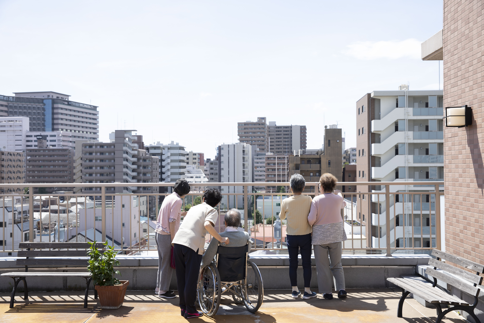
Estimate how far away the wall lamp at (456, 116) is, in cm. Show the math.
Opposite edges: (445, 116), (471, 116)
Physical span ≈ 33.7 cm
Span in pixels = 471 − 445 = 26 px
Focal length ≈ 350 px
Depth = focal length × physical span ÷ span in pixels = 350 × 33.7 ÷ 26 = 453.7 cm
